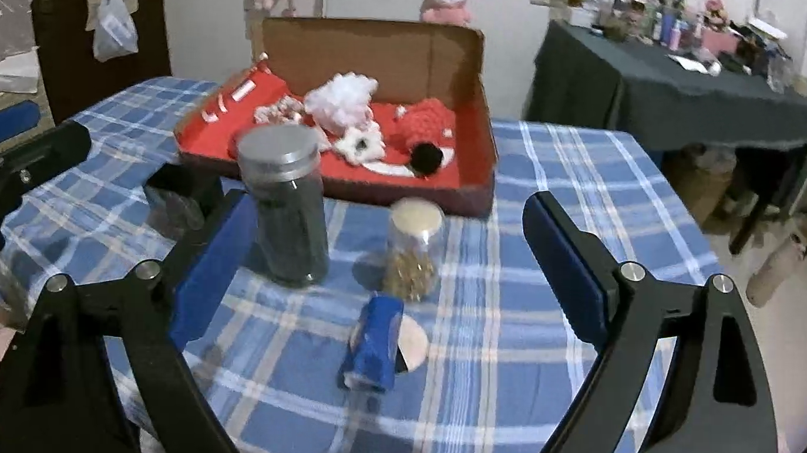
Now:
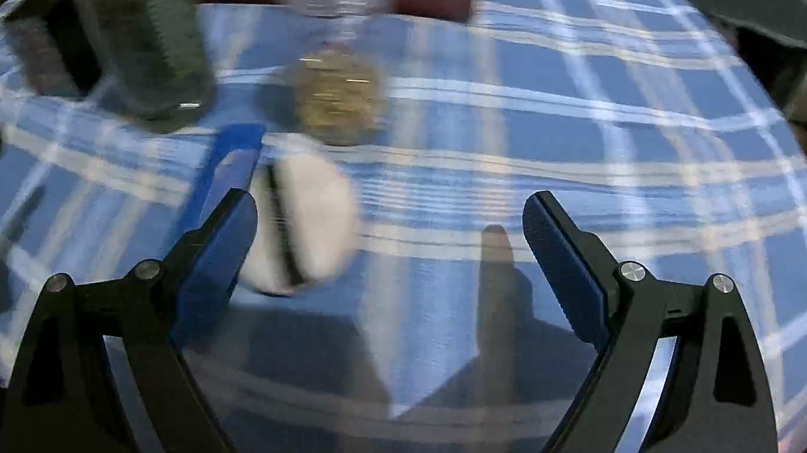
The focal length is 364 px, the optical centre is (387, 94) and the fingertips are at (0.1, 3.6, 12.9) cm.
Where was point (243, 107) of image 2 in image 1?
[347, 276]
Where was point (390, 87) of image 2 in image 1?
[437, 268]
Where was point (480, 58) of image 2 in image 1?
[490, 248]
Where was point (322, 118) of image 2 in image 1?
[401, 287]
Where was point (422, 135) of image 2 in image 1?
[456, 297]
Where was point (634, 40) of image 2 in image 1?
[603, 219]
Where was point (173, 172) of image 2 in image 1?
[310, 315]
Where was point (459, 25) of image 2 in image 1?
[479, 222]
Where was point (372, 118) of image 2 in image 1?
[429, 287]
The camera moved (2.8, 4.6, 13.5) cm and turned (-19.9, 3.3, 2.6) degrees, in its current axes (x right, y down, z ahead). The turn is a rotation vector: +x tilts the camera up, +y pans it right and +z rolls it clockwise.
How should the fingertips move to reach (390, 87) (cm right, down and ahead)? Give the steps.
In image 1: (437, 268)
Lens distortion: too large to triangulate
Depth ≈ 18.4 cm
Right of the camera = (x − centre x) × depth / focal length = (390 − 387) × 18.4 / 364 = 0.2 cm
Down from the camera = (y − centre y) × depth / focal length = (87 − 94) × 18.4 / 364 = -0.4 cm
From the fingertips = (right, down, depth) − fingertips = (0.2, -0.4, 18.4) − (0.1, 3.6, 12.9) = (0.1, -4.0, 5.5) cm
Would closing now pinch that exact spot? no
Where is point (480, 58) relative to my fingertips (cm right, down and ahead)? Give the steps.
In image 1: (490, 248)
Lens distortion: too large to triangulate
Depth ≈ 20.5 cm
Right of the camera ≈ 5.4 cm
Down from the camera ≈ -2.1 cm
From the fingertips = (right, down, depth) − fingertips = (5.4, -2.1, 20.5) − (0.1, 3.6, 12.9) = (5.3, -5.7, 7.6) cm
Would closing now pinch that exact spot? no
